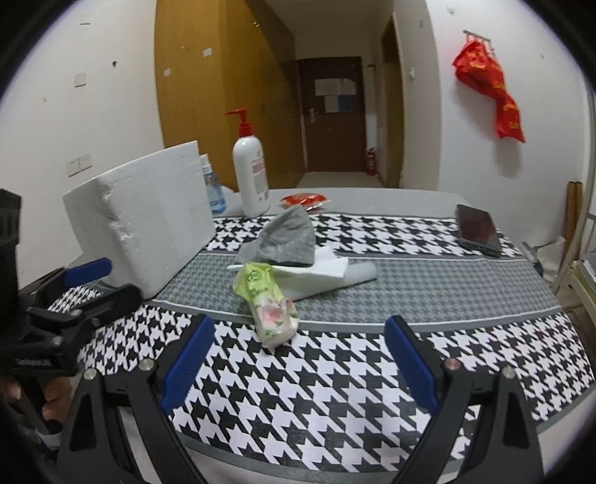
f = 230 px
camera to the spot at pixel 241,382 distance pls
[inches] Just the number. 5.9
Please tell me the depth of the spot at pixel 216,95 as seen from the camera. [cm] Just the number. 113.2
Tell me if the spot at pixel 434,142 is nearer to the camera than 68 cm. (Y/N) N
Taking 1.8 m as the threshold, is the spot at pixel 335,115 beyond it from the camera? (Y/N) Y
